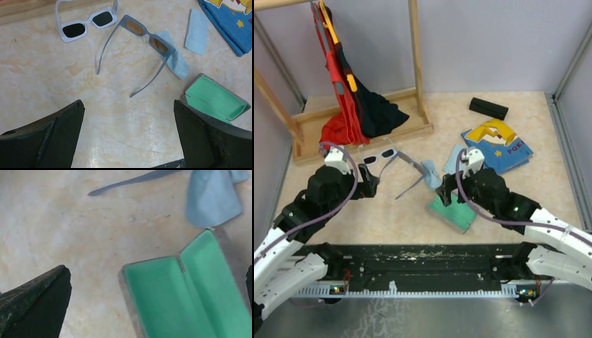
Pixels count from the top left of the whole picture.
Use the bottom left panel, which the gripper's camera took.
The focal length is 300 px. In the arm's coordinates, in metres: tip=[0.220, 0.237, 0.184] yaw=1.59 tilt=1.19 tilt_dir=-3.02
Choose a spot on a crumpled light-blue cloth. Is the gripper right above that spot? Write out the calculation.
Crumpled light-blue cloth: pixel (218, 171)
Going straight down, the gripper lands at: (203, 297)
Error right in the image ≈ 0.022 m
Error up in the image ≈ 0.126 m
Image right, in the arm's axes = (cos(yaw), sin(yaw)) = (cos(1.59), sin(1.59)) = (-0.019, 1.000)
Image up, in the arm's axes = (-sin(yaw), cos(yaw)) = (-1.000, -0.019)
Move = error right * image right + error up * image up = 0.022 * (-0.019, 1.000) + 0.126 * (-1.000, -0.019) = (-0.126, 0.020) m
Goal = tip + move = (0.220, 0.237) + (-0.126, 0.020) = (0.094, 0.257) m
Distance to move = sqrt((-0.126)^2 + 0.020^2) = 0.128 m
Lined up (within 0.02 m)? 0.128 >= 0.02, so no
